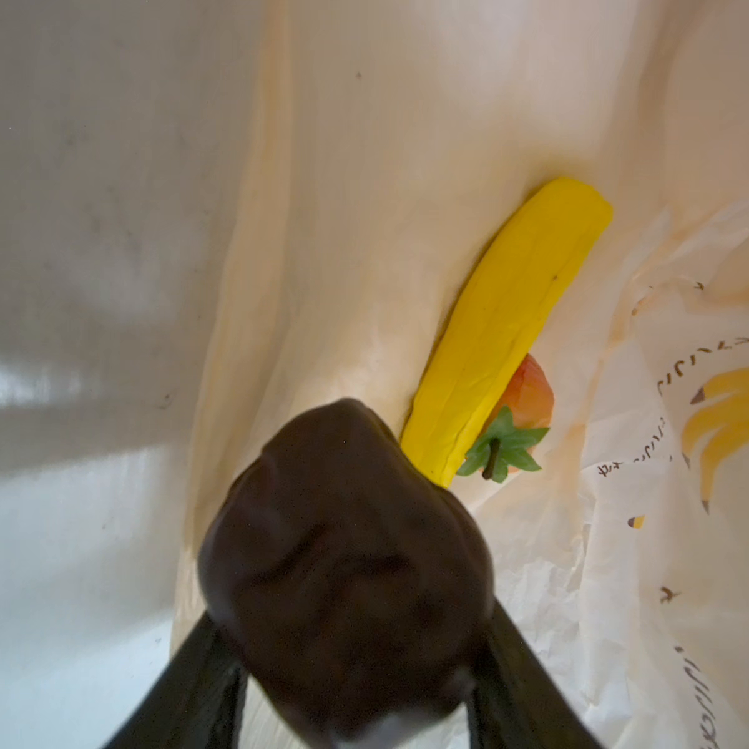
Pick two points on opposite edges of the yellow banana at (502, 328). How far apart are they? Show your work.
True span ≈ 3.5 cm
Opposite edges: (457, 300), (531, 346)
Span in the image = √((531 − 457)² + (346 − 300)²) = 87 px
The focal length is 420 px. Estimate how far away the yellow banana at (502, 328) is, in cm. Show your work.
Depth = focal length × true span ÷ span in the image = 420 × 3.5 ÷ 87 = 16.9 cm
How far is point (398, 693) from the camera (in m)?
0.066
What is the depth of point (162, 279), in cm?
8.1
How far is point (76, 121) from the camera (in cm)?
6.0
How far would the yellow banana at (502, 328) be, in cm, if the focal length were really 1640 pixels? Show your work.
Depth = focal length × true span ÷ span in the image = 1640 × 3.5 ÷ 87 = 66.0 cm
